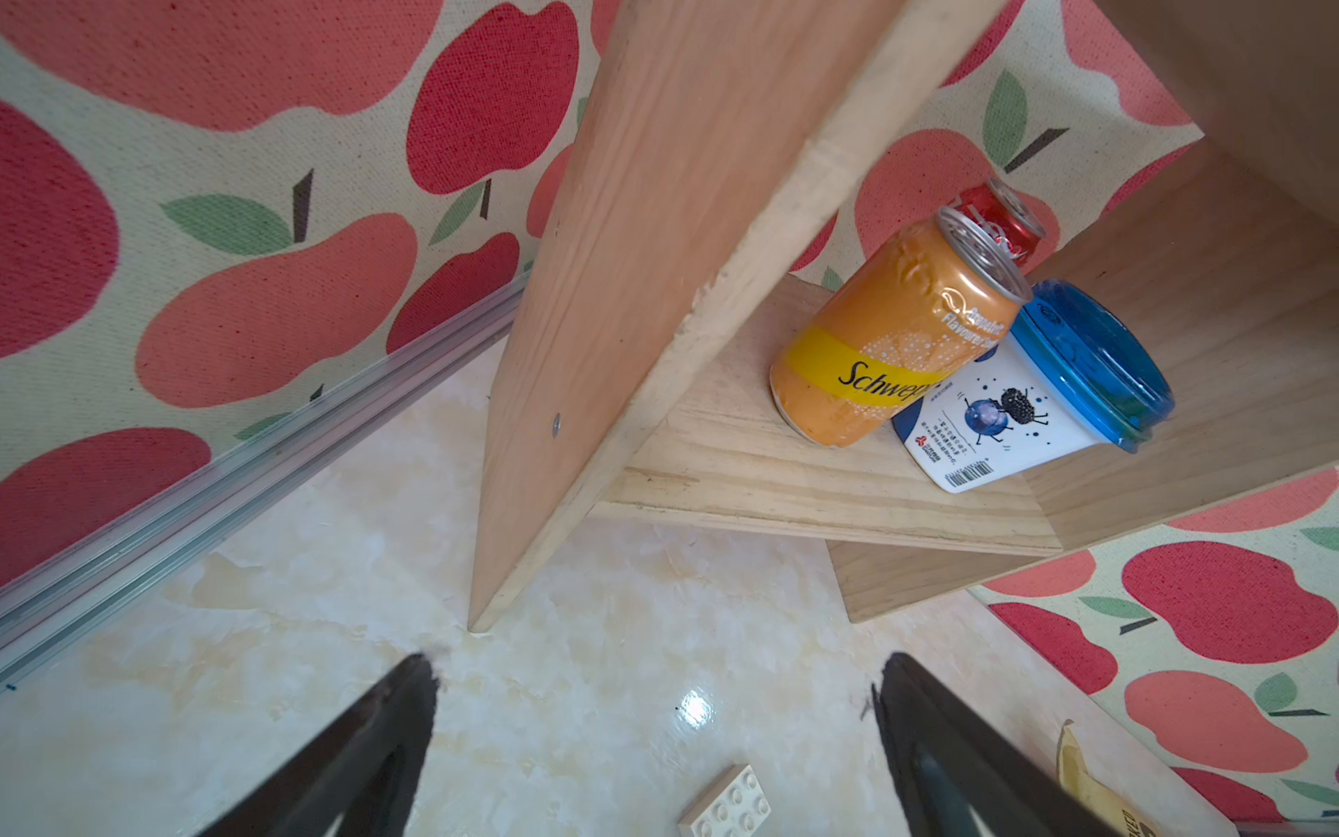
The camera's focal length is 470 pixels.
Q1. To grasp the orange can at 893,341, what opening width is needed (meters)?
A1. 0.062

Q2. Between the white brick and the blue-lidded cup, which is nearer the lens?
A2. blue-lidded cup

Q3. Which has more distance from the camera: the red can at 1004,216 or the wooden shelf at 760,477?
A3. red can

